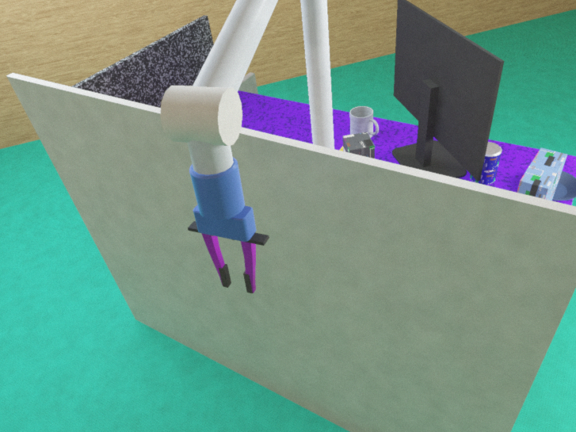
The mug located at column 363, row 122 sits 5.2ft from the camera.
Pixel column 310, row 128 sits 5.7ft from the camera.
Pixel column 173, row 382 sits 5.9ft from the camera.
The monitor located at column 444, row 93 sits 4.2ft from the camera.
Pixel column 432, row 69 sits 4.3ft from the camera.
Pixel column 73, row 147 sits 4.5ft from the camera.
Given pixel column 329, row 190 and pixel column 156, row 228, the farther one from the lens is pixel column 156, row 228.
